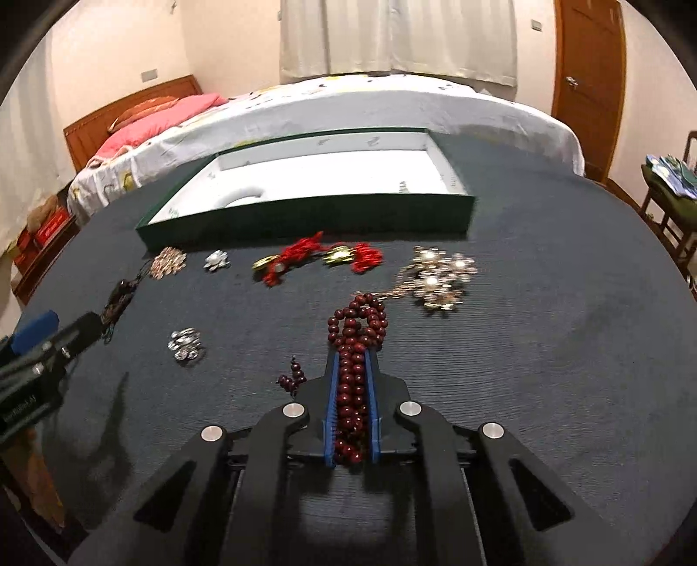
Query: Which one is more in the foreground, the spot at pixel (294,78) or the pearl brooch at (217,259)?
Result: the pearl brooch at (217,259)
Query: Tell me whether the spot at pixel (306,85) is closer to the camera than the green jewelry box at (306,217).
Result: no
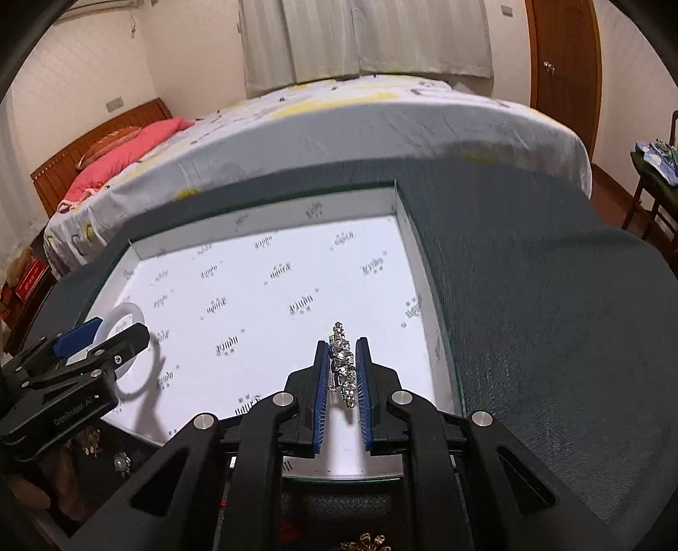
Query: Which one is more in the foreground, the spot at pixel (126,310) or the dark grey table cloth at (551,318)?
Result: the dark grey table cloth at (551,318)
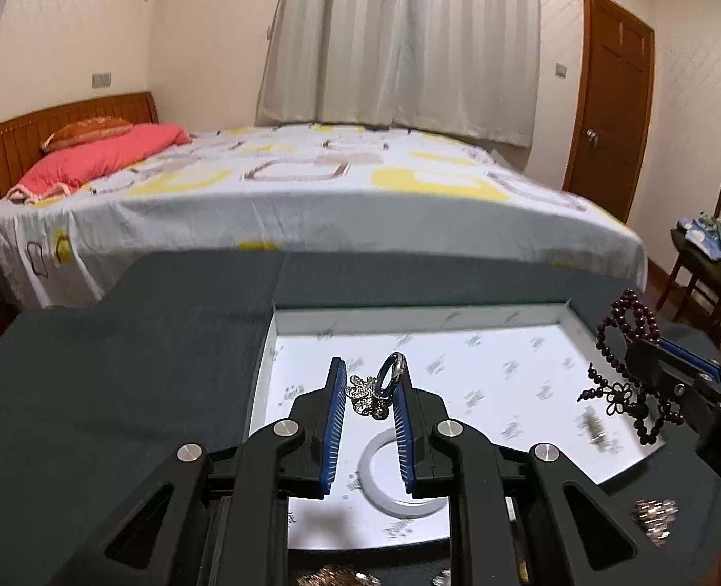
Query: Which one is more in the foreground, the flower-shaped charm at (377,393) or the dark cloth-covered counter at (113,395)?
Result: the flower-shaped charm
